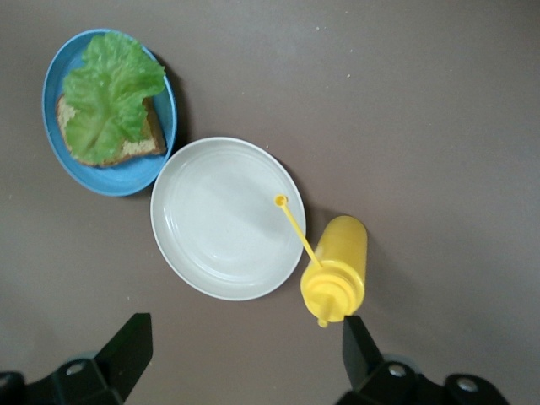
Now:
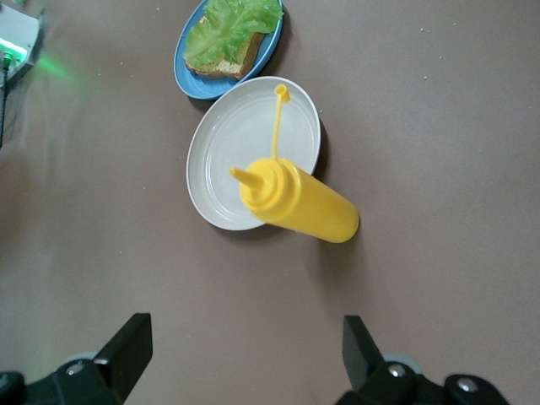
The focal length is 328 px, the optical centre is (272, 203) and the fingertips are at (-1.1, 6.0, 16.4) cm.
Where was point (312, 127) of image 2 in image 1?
[277, 173]
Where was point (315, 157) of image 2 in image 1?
[302, 206]
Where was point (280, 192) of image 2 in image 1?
[354, 300]
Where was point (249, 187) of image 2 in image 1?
[318, 303]
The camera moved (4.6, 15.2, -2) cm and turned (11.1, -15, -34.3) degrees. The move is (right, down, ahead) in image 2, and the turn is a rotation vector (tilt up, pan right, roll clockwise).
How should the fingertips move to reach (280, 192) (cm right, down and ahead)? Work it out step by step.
Match in image 1: (354, 300)
Lens distortion: small
With the camera's turn undone = (354, 300) rotated by (-11.1, 15, 34.3) degrees = (355, 446)
Disparity in y = 446 - 192 = 254 px
Pixels from centre = 446 - 203 = 243 px
Depth = (focal length * move down - pixels from centre * move ahead) / disparity = (328 * 15.2 - 243 * (-2)) / 254 = (4985.6 - (-486)) / 254 = 5471.6 / 254 = 21.5 cm
Right of the camera = (x - centre x) * depth / focal length = (280 - 272) * 21.5 / 328 = 0.5 cm
Down from the camera = (y - centre y) * depth / focal length = (192 - 203) * 21.5 / 328 = -0.7 cm
From the fingertips = (right, down, depth) - fingertips = (0.5, -0.7, 21.5) - (-1.1, 6.0, 16.4) = (1.6, -6.7, 5.1) cm
Between the fingers? no
